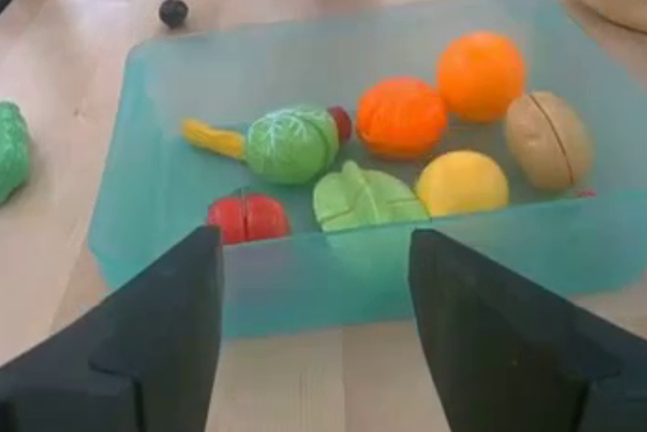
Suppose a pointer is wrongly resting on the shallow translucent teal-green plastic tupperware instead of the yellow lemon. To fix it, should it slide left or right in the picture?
left

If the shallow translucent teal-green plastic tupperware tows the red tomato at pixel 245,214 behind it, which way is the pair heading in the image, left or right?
right

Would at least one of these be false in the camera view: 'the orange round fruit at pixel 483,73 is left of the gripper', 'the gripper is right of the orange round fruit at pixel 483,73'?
yes

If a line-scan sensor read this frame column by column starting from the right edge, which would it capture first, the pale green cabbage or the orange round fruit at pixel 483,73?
the orange round fruit

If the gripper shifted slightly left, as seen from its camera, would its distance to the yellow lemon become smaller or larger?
larger

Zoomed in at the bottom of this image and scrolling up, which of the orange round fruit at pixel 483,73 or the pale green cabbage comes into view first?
the pale green cabbage

